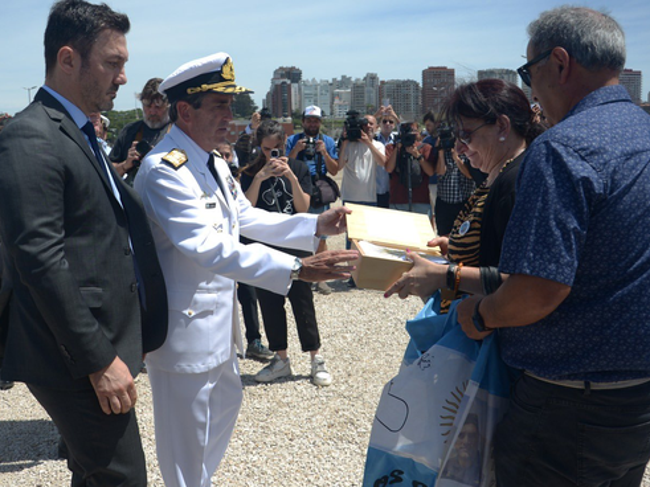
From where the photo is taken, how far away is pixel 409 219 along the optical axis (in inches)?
123

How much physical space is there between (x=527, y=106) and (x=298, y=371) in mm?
3777

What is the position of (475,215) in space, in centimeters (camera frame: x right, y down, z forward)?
(64, -12, 249)

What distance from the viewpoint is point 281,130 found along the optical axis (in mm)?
5997

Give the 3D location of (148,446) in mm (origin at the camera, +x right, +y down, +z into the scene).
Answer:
(-1300, 1500, 4205)

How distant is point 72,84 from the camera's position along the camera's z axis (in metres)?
2.25

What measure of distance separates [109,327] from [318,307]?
5.59 metres

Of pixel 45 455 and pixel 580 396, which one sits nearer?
pixel 580 396

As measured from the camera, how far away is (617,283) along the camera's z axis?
1.75 metres

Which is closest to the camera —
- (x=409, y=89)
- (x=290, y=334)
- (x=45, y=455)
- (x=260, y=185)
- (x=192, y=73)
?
(x=192, y=73)

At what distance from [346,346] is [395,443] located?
400 cm

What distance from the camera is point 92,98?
2.29m

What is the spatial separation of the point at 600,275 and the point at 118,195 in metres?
1.82

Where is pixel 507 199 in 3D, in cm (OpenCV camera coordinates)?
(67, -16, 215)

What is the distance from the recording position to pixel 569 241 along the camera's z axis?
166 cm

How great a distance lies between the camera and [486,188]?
2618 millimetres

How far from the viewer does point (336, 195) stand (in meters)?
7.62

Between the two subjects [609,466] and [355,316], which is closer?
[609,466]

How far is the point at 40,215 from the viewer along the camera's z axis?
1.93 metres

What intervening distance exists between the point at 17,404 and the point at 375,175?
5754 millimetres

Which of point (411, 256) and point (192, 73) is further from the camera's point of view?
point (192, 73)

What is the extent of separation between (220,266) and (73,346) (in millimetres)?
758

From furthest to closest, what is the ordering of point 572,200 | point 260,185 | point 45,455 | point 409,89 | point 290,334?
point 409,89 → point 290,334 → point 260,185 → point 45,455 → point 572,200
